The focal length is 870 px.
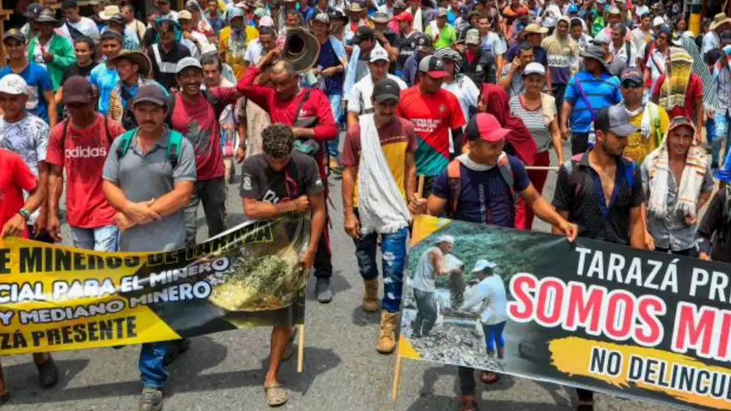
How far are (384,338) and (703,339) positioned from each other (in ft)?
6.60

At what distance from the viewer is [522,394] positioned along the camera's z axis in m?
5.11

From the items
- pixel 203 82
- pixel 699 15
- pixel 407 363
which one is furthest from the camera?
pixel 699 15

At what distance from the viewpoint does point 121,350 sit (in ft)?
18.6

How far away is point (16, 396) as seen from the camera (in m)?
5.01

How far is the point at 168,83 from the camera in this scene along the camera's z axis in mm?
9197

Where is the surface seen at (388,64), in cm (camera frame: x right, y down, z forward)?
(20, -122, 753)

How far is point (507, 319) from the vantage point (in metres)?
4.67

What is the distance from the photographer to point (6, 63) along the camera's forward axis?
13.7 m

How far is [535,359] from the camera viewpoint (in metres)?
4.65

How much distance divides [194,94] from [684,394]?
4.00 meters

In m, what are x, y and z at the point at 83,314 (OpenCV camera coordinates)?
(-1.58, 0.61, 4.89)

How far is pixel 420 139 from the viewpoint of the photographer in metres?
6.38

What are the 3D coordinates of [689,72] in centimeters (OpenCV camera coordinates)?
(298, -122, 800)

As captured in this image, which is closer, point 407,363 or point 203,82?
point 407,363

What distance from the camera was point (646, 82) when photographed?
10.9 metres

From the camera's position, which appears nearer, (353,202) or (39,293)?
(39,293)

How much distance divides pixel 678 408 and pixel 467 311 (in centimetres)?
120

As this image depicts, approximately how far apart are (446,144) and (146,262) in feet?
8.28

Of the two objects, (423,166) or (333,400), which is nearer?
(333,400)

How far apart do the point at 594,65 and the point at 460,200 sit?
3.63 metres

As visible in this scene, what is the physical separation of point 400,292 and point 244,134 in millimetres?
2635

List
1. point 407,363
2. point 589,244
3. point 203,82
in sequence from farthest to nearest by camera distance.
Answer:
point 203,82
point 407,363
point 589,244
